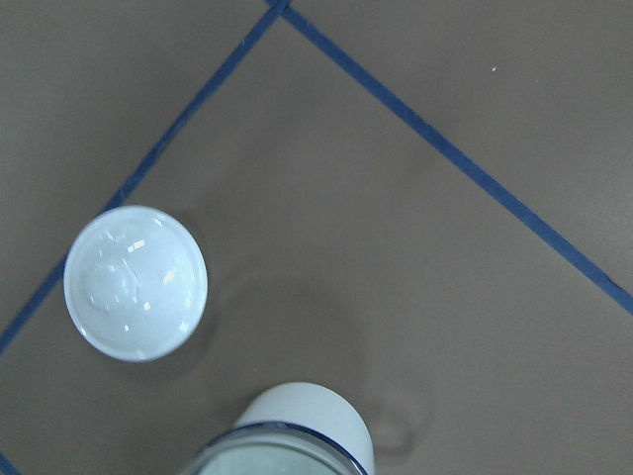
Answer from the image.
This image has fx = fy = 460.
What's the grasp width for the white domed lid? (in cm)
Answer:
10.2
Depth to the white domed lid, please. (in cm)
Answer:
33.5
